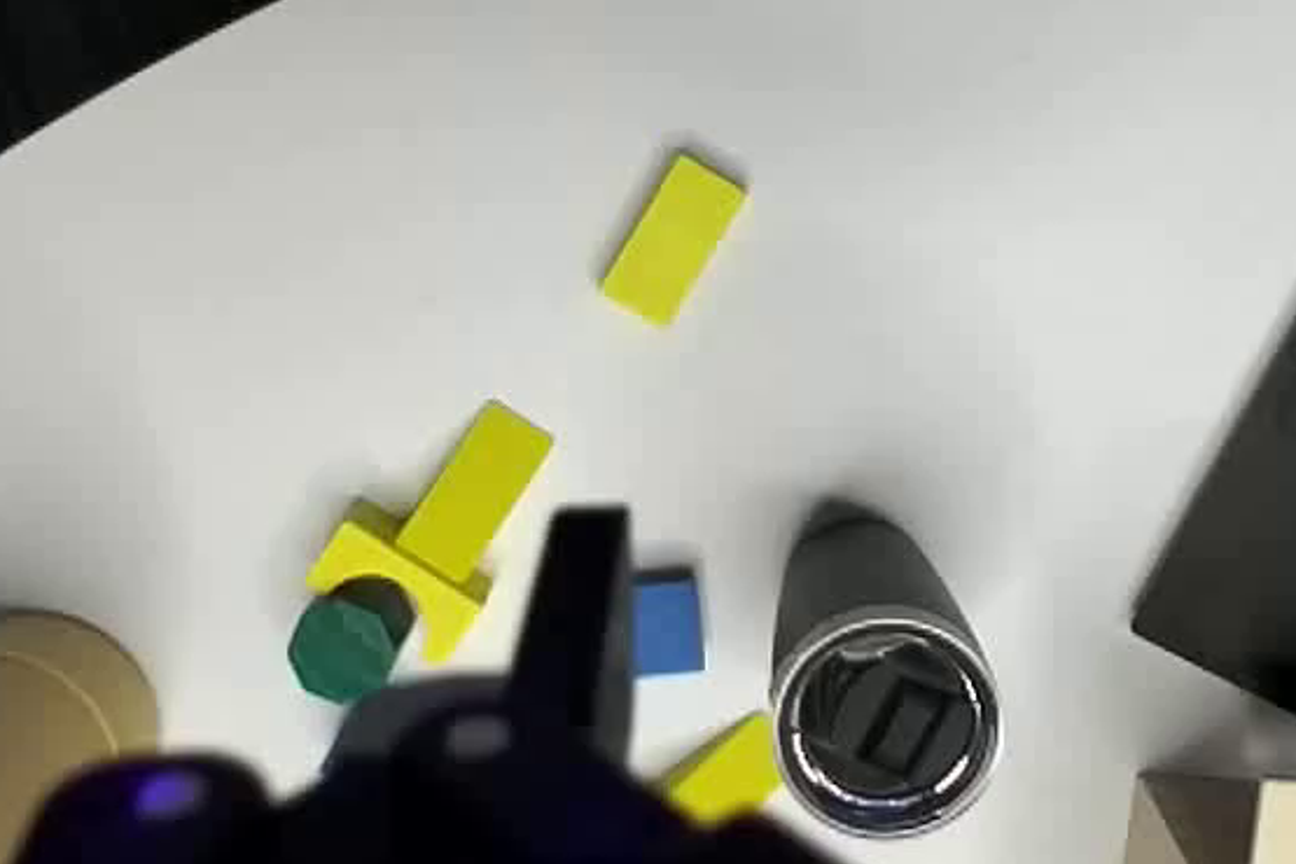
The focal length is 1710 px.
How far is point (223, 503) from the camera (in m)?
0.651
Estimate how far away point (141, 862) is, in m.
0.101
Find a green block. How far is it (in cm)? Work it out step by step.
Position in the image: (346, 645)
Endpoints: (322, 701), (375, 577)
Apparent size = sqrt((375 - 322)**2 + (701 - 577)**2) = 135 px
Real size ~ 4.9 cm
Distance from the camera = focal length * real size / apparent size = 1710 * 4.9 / 135 = 62.1 cm
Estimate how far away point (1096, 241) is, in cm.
65.3
